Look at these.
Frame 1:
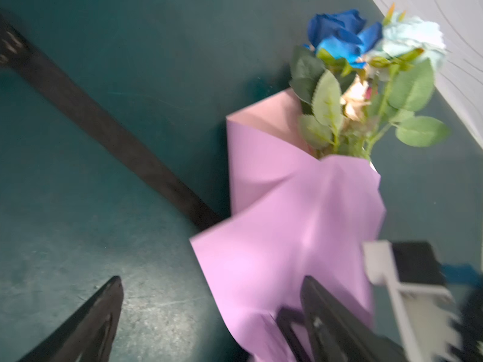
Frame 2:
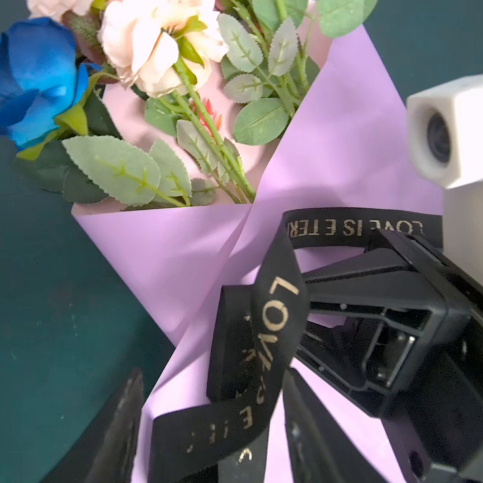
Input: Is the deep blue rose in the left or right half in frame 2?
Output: left
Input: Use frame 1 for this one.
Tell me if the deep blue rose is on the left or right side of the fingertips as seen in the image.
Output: right
